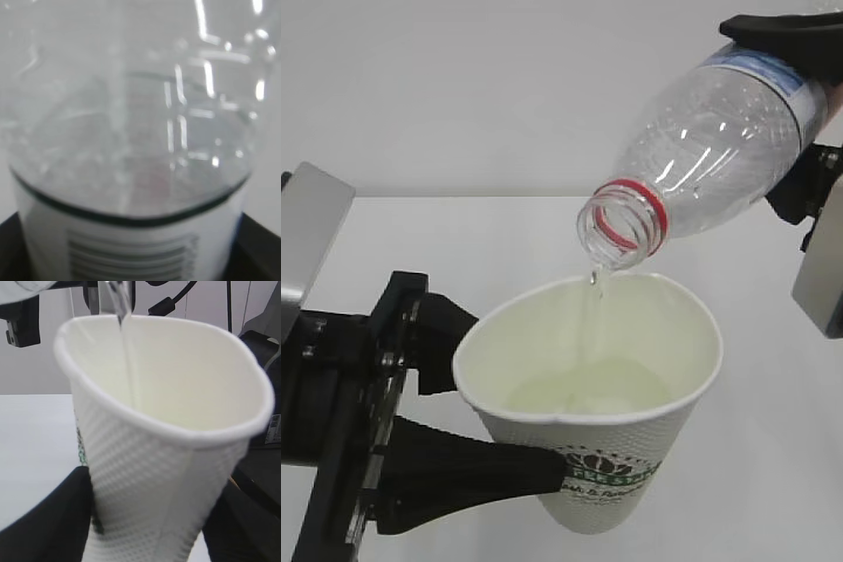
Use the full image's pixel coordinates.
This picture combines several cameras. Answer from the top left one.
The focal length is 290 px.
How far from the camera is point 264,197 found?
12.03 inches

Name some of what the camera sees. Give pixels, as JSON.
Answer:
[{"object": "bottle", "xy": [126, 146]}]

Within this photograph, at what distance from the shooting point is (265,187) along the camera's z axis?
309 millimetres

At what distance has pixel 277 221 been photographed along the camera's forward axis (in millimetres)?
292

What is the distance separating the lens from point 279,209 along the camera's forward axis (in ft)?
0.979
